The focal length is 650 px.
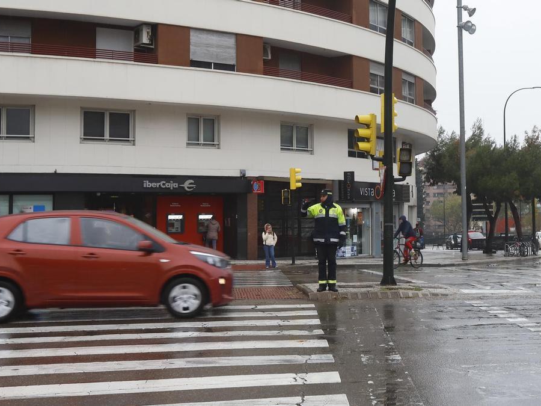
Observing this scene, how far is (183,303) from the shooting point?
387 inches

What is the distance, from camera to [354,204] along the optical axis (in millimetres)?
29686

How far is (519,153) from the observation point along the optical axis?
35.8m

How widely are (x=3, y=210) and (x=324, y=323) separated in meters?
17.6

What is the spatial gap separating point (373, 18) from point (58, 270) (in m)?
24.1

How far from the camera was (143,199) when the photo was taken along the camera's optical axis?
83.5 feet

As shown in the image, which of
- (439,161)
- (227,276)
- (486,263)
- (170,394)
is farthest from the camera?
(439,161)

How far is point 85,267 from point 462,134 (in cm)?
2101

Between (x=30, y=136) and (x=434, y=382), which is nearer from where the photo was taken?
(x=434, y=382)

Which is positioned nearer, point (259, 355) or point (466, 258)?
point (259, 355)

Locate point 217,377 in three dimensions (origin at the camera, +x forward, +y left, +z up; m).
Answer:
(6.12, 0.50, -1.63)

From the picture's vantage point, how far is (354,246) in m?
29.9

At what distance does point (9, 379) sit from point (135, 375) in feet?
3.77

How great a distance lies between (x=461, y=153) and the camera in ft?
90.4

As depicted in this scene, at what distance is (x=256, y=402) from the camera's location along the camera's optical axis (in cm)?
525

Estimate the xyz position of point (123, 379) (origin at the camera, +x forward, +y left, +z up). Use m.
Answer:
(6.10, 1.36, -1.64)

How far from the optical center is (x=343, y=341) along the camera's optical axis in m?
7.84

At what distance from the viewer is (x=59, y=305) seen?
962 centimetres

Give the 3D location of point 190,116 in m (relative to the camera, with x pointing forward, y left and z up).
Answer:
(25.77, 3.13, 3.39)

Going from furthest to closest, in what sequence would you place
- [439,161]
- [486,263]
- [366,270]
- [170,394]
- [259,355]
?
[439,161] → [486,263] → [366,270] → [259,355] → [170,394]

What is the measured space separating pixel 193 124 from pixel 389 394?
21.3 metres

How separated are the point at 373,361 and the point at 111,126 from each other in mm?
19720
